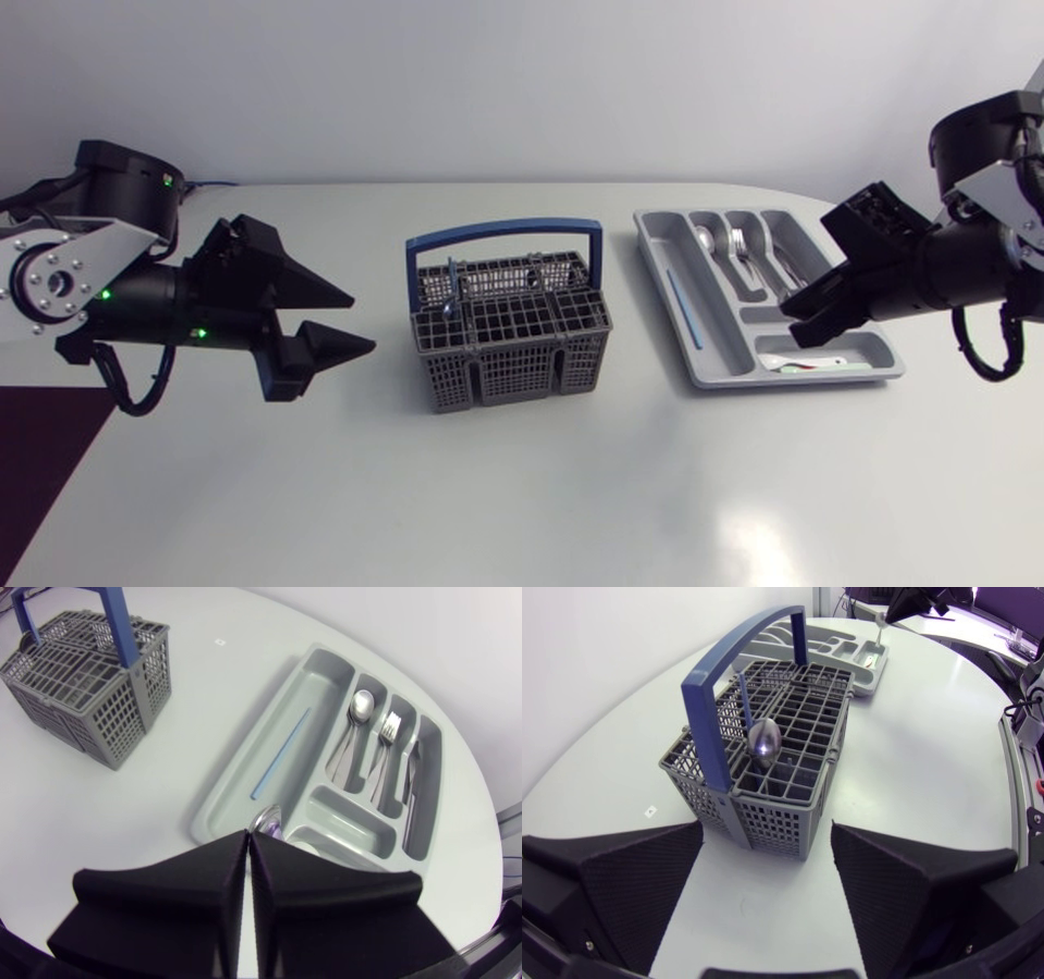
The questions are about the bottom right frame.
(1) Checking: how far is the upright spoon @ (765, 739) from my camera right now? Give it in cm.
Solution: That's 18.3 cm.
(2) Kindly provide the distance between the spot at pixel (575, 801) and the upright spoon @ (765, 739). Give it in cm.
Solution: Estimated: 40.3 cm.
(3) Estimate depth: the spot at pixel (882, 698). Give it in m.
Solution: That's 0.452 m.
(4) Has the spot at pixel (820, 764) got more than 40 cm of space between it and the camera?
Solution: No.
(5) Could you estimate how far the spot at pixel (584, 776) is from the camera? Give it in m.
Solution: That's 0.372 m.
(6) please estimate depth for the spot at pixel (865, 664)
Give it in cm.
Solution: Its depth is about 54.0 cm.
